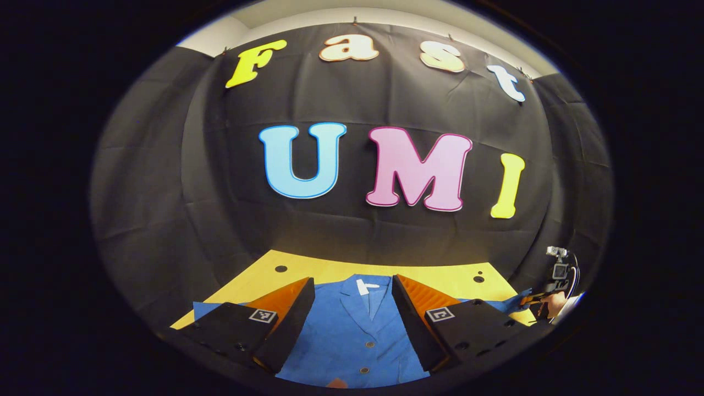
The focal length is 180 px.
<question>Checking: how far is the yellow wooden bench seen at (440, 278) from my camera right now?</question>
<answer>~0.589 meters</answer>
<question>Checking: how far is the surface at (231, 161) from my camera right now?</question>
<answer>~0.666 meters</answer>
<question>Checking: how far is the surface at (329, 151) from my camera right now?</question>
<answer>~0.581 meters</answer>
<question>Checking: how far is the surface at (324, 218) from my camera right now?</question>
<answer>~0.674 meters</answer>
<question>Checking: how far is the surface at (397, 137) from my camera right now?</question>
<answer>~0.526 meters</answer>
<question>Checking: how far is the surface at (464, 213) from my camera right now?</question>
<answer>~0.552 meters</answer>
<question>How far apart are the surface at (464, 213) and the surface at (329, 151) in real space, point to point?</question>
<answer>~0.552 meters</answer>
